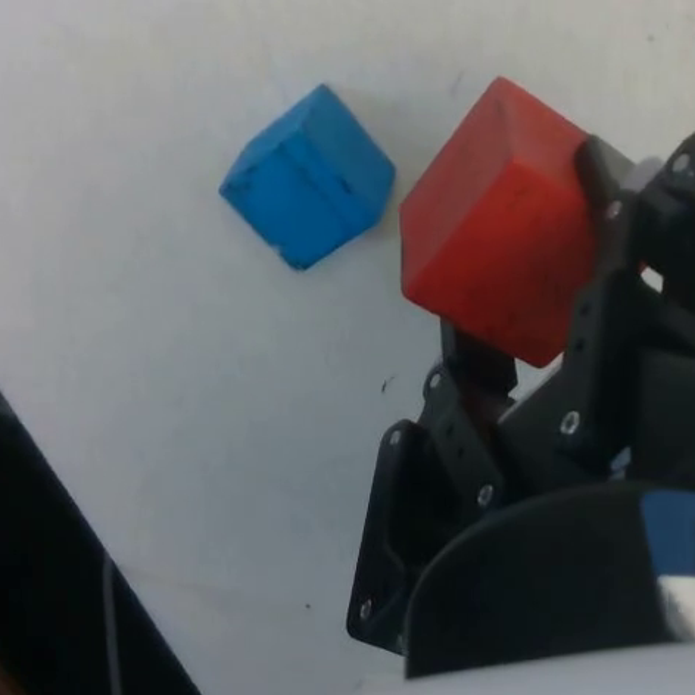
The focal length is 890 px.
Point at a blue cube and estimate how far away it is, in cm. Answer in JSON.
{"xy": [308, 175], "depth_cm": 36.5}
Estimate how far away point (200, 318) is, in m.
0.479
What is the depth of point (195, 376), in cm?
50.4
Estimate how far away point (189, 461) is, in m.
0.547
